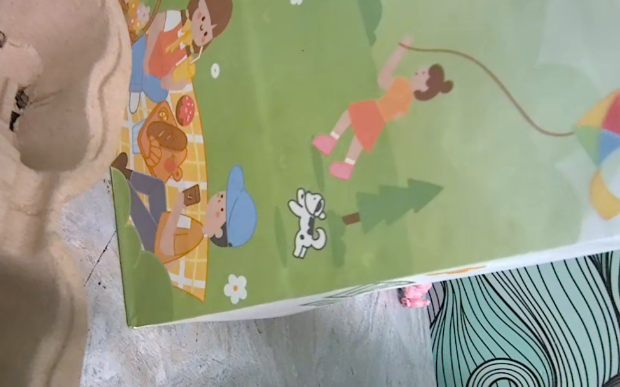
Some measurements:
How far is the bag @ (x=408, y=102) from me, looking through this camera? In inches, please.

around 7.2 inches

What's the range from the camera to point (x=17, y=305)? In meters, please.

around 0.127 meters

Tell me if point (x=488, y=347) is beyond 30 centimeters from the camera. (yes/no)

yes

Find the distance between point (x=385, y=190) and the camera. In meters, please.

around 0.181 meters

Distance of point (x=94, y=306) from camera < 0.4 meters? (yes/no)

yes

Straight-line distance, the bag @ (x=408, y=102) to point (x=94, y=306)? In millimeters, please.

around 177 millimeters

